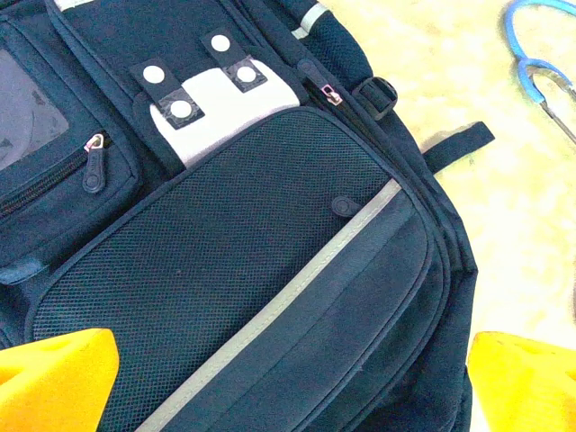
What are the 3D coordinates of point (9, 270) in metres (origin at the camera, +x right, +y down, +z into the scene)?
(-0.162, 0.032, 0.203)

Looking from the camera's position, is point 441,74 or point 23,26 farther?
point 441,74

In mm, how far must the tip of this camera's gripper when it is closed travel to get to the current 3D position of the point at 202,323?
122

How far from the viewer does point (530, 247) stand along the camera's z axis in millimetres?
336

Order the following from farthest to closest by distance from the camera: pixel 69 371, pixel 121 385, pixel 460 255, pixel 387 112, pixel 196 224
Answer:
pixel 387 112, pixel 460 255, pixel 196 224, pixel 121 385, pixel 69 371

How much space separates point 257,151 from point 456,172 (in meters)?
0.219

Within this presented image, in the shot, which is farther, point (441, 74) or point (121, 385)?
point (441, 74)

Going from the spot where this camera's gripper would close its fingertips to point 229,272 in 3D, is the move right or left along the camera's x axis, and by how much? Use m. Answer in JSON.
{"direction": "left", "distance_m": 0.036}

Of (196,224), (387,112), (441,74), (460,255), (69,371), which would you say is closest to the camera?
(69,371)

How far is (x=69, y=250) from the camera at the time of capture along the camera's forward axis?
213 millimetres

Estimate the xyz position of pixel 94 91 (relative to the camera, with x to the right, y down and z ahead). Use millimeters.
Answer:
(-136, -87, 246)

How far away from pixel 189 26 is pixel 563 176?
39.8cm

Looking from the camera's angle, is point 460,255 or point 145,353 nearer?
point 145,353

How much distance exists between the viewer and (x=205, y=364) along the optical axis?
0.640 ft

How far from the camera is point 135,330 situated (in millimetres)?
197

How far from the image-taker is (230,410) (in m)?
0.192

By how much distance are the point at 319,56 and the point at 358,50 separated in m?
0.034

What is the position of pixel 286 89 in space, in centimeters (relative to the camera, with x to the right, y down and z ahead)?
(-0.1, -9.9, 27.6)

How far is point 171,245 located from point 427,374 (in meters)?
0.179

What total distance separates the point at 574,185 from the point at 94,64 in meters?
0.463

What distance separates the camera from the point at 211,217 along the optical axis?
224 millimetres

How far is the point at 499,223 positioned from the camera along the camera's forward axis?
0.339 m

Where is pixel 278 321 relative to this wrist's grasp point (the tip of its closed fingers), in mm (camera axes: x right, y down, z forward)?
(-7, 32, 112)

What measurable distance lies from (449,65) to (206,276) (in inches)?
14.31

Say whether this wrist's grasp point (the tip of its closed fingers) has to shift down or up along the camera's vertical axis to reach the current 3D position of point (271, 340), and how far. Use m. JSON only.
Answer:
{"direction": "down", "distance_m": 0.042}

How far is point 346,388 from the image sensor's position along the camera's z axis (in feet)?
0.712

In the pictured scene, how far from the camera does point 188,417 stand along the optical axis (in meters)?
0.188
